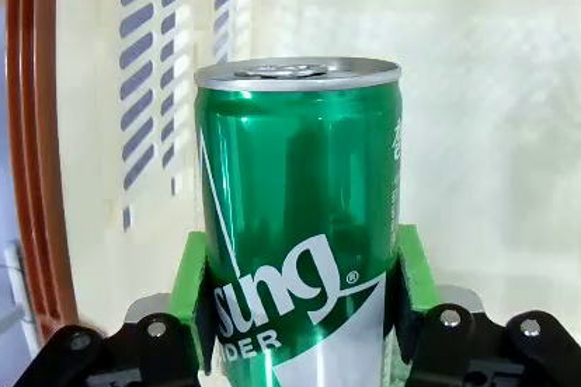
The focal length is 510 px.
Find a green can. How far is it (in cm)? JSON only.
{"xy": [298, 133], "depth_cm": 10.6}
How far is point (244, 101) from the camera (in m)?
0.106
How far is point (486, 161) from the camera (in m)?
0.299
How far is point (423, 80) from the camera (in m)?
0.299
